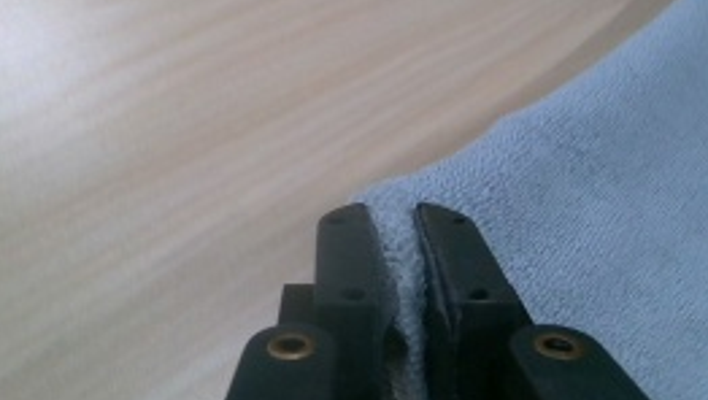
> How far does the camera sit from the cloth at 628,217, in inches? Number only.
7.5
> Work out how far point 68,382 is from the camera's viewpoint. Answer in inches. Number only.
5.2
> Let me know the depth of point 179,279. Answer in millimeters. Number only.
156
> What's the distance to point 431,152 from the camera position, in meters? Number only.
0.211
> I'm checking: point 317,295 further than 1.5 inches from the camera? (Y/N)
Y.
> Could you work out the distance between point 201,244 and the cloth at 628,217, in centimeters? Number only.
13.5
